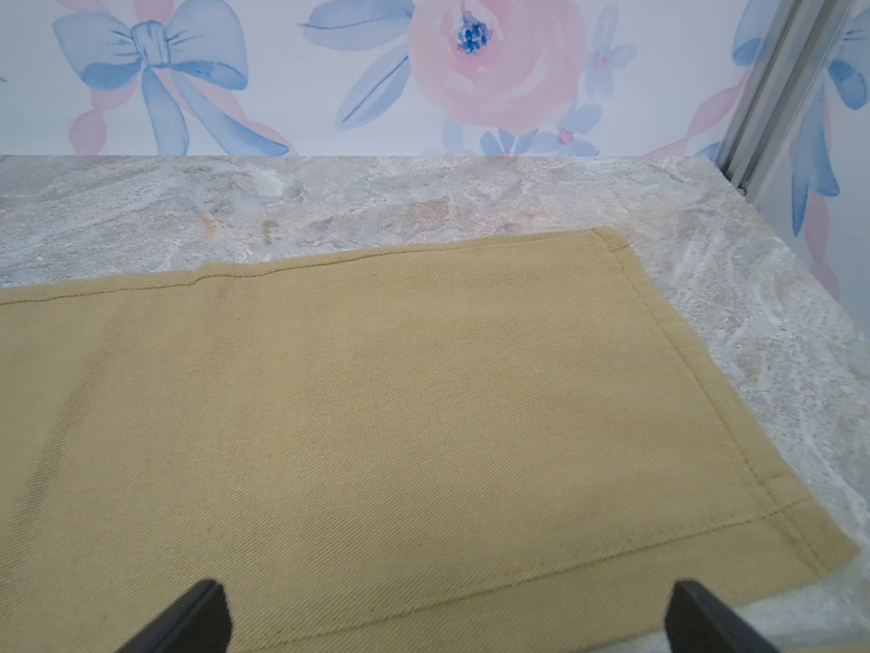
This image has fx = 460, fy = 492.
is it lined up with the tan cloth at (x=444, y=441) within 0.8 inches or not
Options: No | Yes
No
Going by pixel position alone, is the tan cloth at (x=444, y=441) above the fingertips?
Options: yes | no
yes
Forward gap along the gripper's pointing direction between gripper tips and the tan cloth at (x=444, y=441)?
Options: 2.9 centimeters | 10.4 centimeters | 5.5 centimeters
10.4 centimeters
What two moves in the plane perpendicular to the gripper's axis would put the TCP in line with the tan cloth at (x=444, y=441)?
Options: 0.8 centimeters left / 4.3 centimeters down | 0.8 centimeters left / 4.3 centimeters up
0.8 centimeters left / 4.3 centimeters down
